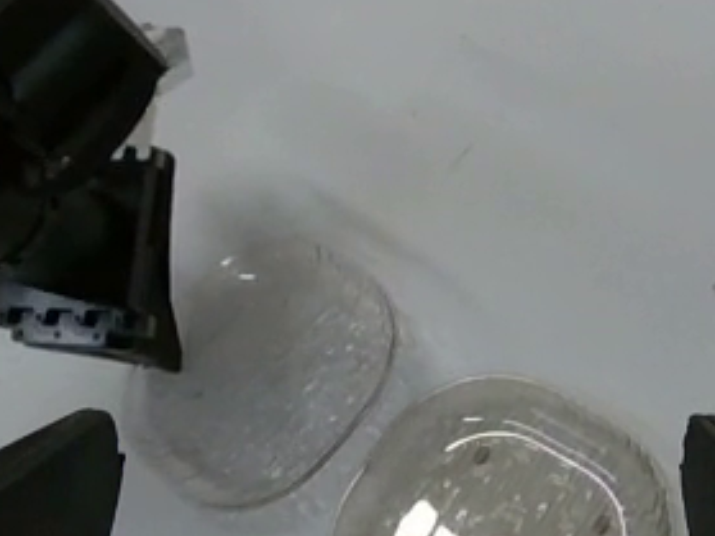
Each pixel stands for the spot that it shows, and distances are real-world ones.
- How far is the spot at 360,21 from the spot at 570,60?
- 0.144 m
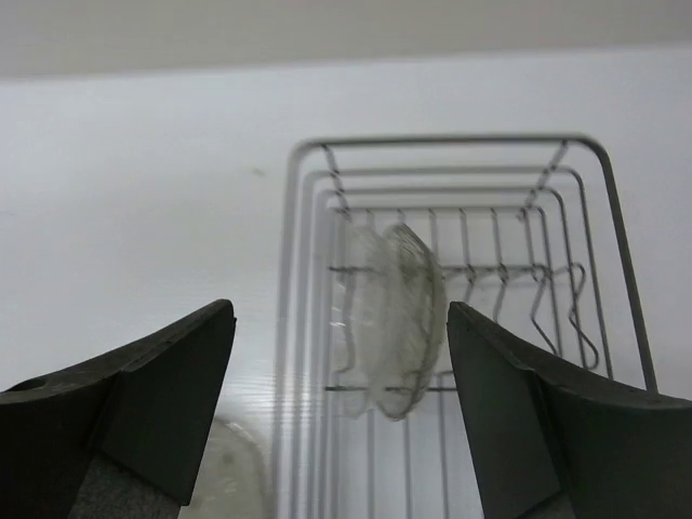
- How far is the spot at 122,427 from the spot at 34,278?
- 0.467 m
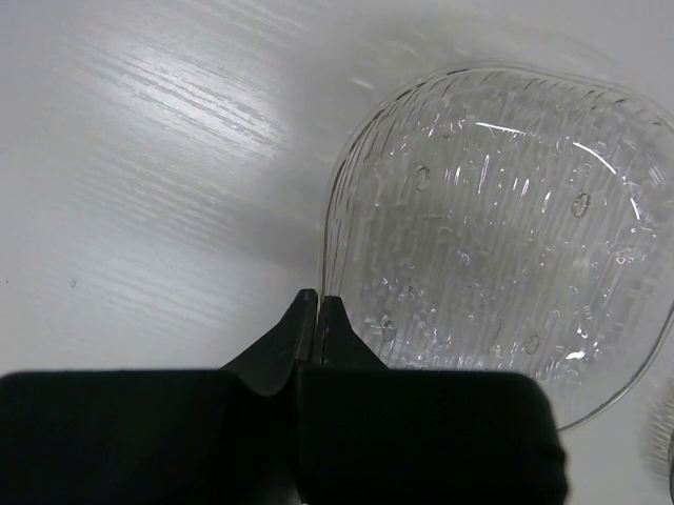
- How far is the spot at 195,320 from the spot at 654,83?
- 0.195 m
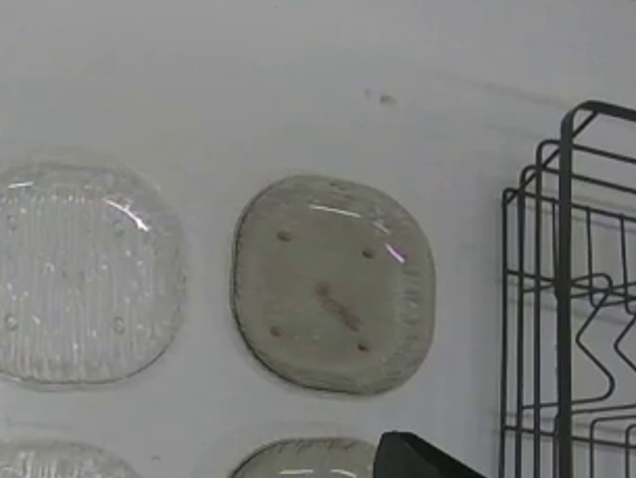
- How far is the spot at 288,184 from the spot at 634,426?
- 0.310 m
